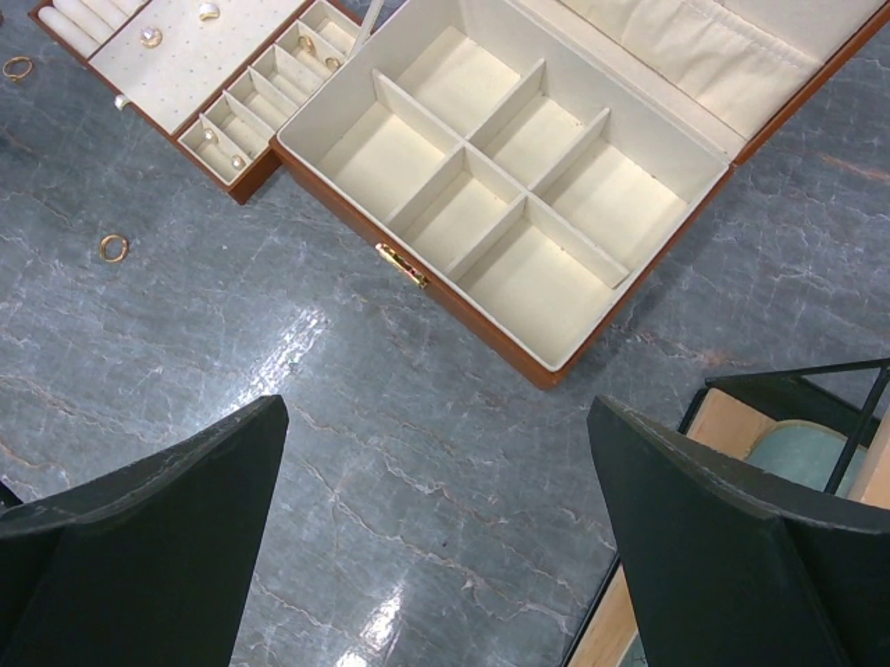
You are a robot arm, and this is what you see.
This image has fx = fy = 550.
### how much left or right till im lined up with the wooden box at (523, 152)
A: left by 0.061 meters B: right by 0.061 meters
B

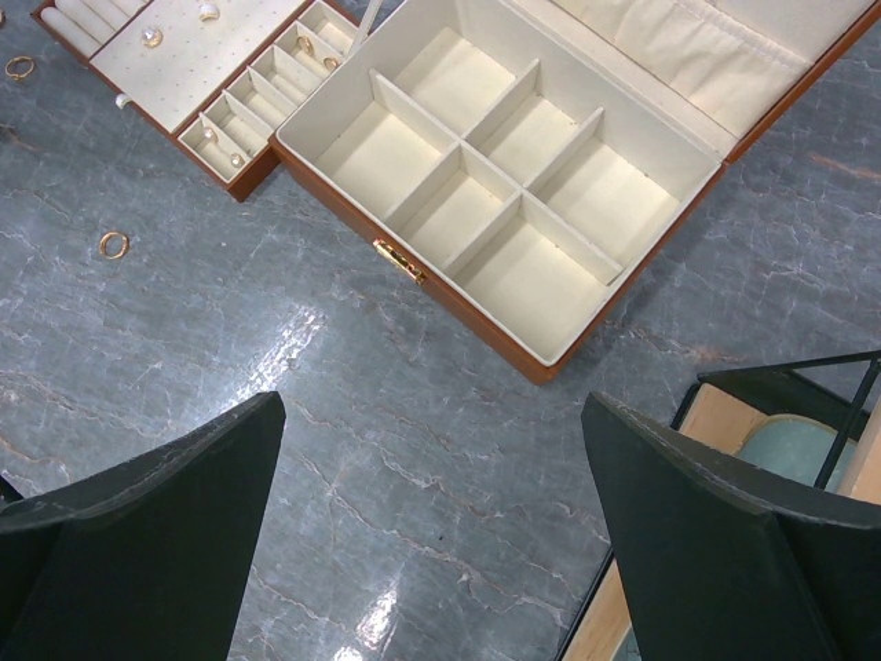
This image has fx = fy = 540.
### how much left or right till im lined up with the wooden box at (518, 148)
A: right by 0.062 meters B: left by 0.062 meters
A

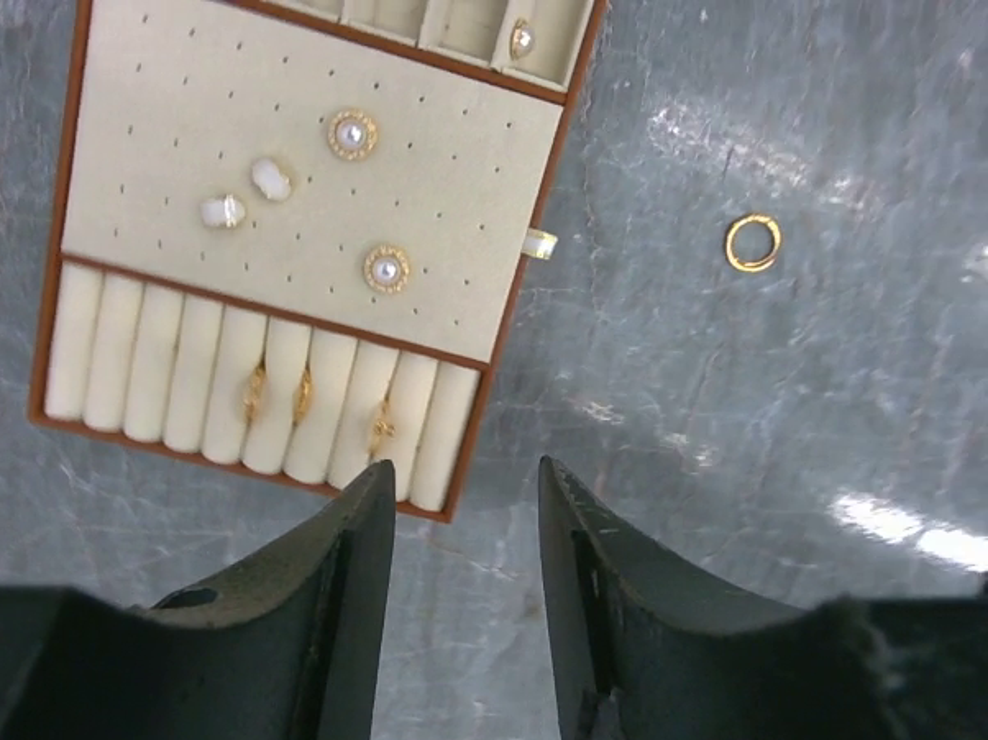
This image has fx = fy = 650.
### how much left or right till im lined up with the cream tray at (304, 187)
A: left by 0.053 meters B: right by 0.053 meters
A

